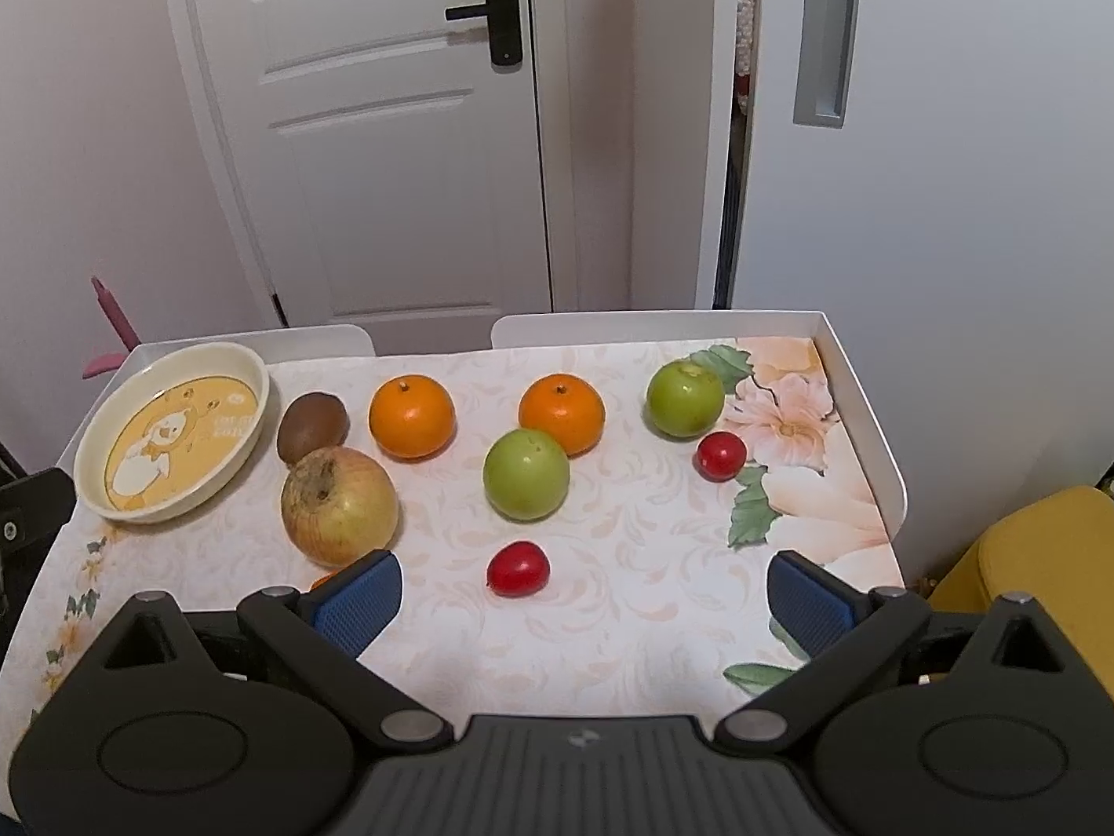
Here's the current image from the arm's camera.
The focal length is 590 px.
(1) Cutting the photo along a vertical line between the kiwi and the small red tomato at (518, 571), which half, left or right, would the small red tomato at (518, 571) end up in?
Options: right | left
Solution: right
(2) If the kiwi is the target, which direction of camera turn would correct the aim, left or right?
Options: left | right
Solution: left
